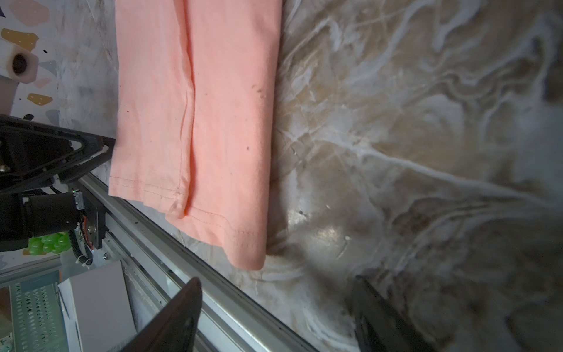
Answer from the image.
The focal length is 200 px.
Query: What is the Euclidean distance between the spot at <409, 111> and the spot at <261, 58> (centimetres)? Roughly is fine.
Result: 7 cm
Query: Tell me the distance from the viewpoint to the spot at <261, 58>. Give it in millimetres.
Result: 103 mm
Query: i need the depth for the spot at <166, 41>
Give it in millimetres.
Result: 160 mm
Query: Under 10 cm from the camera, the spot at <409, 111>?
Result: yes
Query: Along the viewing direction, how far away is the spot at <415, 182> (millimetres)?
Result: 79 mm
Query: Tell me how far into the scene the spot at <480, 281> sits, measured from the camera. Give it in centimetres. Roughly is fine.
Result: 7 cm
